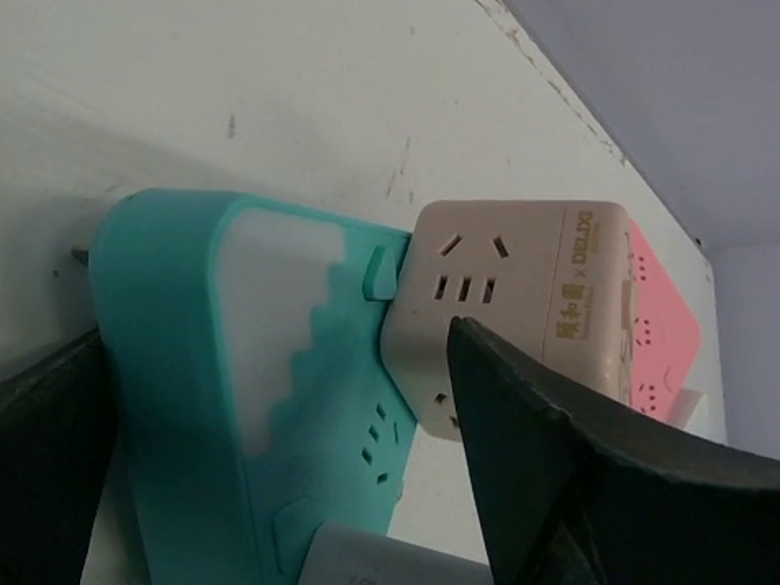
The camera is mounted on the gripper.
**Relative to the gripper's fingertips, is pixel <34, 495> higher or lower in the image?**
lower

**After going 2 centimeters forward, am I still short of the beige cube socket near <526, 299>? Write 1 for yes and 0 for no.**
0

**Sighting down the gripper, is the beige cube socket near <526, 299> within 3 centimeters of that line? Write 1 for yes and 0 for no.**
0

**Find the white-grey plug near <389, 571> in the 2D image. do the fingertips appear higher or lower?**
higher

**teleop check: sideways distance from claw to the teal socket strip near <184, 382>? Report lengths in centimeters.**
1.8 centimeters to the left

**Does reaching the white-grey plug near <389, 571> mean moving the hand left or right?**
right

